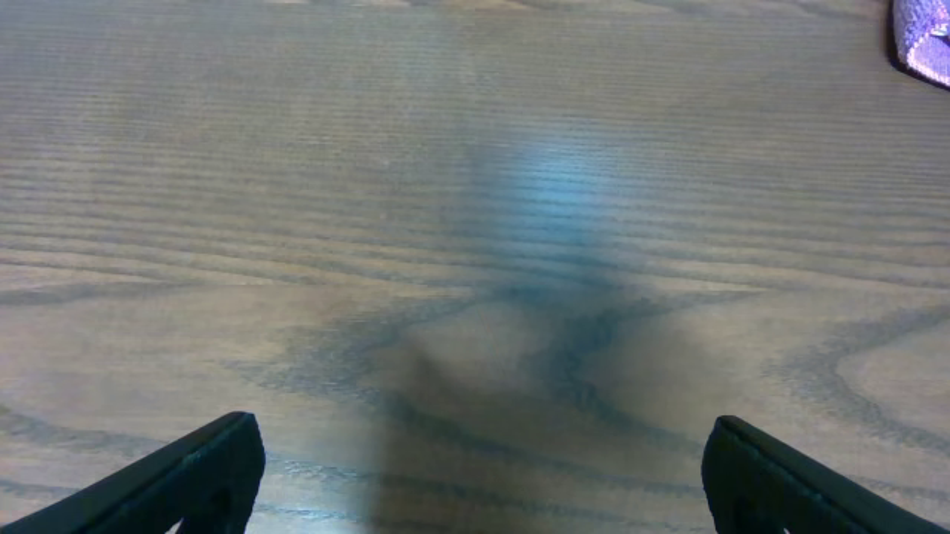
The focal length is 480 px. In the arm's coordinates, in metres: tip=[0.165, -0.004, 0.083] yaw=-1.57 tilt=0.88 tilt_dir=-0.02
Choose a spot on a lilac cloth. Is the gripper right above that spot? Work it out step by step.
Lilac cloth: at (925, 49)
Going straight down, the gripper lands at: (468, 461)
Offset right in the image ≈ 0.255 m
Offset up in the image ≈ 0.219 m
Image right, in the arm's axes = (cos(yaw), sin(yaw)) = (cos(-1.57), sin(-1.57)) = (0.001, -1.000)
Image up, in the arm's axes = (-sin(yaw), cos(yaw)) = (1.000, 0.001)
Move = offset right × image right + offset up × image up = 0.255 × (0.001, -1.000) + 0.219 × (1.000, 0.001) = (0.219, -0.255) m
Target = tip + move = (0.165, -0.004) + (0.219, -0.255) = (0.384, -0.259) m
Length of the move = √(0.219² + (-0.255)²) = 0.336 m
Lined up (within 0.02 m)? 0.336 ≥ 0.02, so no
